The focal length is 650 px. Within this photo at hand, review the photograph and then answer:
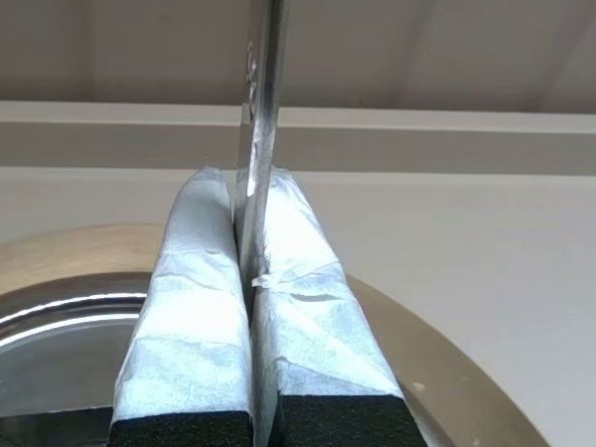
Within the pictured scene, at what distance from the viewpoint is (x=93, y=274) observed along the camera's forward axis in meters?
0.25

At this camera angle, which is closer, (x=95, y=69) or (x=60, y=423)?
(x=60, y=423)

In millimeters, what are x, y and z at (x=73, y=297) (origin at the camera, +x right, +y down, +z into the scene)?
(-89, 29, 243)

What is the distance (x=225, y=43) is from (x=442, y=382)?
0.17m

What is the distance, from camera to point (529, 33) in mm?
306

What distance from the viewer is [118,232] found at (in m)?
0.27

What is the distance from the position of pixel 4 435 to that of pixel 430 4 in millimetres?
241

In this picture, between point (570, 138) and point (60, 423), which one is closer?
point (60, 423)

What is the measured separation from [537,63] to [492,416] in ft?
0.54

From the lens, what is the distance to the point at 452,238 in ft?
1.04

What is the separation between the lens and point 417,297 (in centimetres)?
28.9

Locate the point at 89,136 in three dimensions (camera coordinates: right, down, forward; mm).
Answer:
(-95, -40, 283)

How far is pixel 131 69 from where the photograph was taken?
0.29m

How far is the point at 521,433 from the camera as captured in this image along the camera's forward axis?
249 millimetres

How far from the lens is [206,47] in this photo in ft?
0.94

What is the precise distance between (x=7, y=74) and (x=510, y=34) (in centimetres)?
22.7

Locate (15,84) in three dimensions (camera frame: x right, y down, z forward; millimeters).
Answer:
(-133, -66, 286)

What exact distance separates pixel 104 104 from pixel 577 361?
0.753 ft

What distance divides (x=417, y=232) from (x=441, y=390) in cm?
8.5

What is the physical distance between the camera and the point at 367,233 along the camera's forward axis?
0.31 metres
